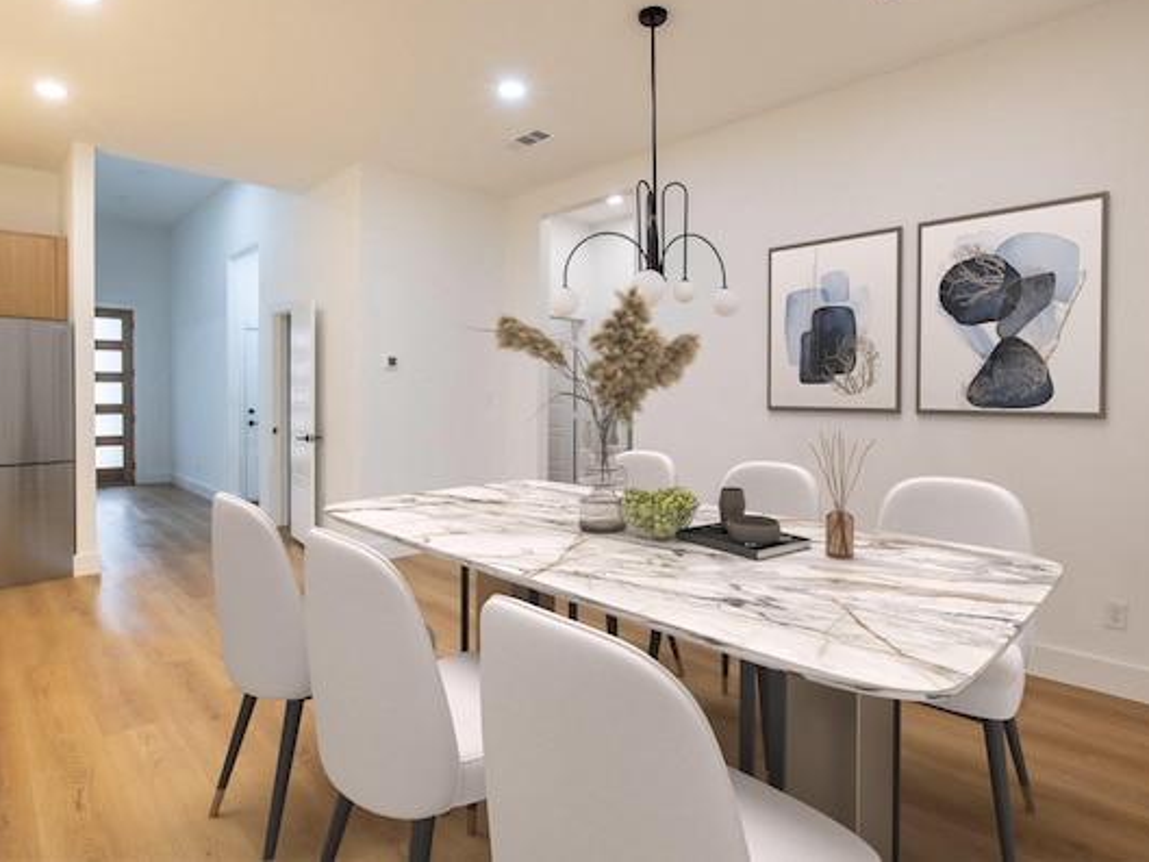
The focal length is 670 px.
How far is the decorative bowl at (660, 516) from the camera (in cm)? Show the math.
Endpoints: (621, 505), (699, 505)
Actual size ≈ 21.3 cm
Apparent size = 699 - 621 = 78 px
Distance from the camera = focal length × actual size / apparent size = 670 × 21.3 / 78 = 183.0 cm
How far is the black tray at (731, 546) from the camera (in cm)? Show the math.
Endpoints: (678, 531), (804, 549)
Actual size ≈ 32.4 cm
Apparent size = √((804 - 678)² + (549 - 531)²) = 127 px
Distance from the camera = focal length × actual size / apparent size = 670 × 32.4 / 127 = 170.9 cm
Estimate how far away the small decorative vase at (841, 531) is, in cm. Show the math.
Endpoints: (839, 509), (839, 559)
Actual size ≈ 12.0 cm
Apparent size = 559 - 509 = 50 px
Distance from the camera = focal length × actual size / apparent size = 670 × 12.0 / 50 = 160.8 cm
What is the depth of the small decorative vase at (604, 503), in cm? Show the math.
Endpoints: (601, 465), (601, 534)
Actual size ≈ 20.1 cm
Apparent size = 534 - 465 = 69 px
Distance from the camera = focal length × actual size / apparent size = 670 × 20.1 / 69 = 195.2 cm
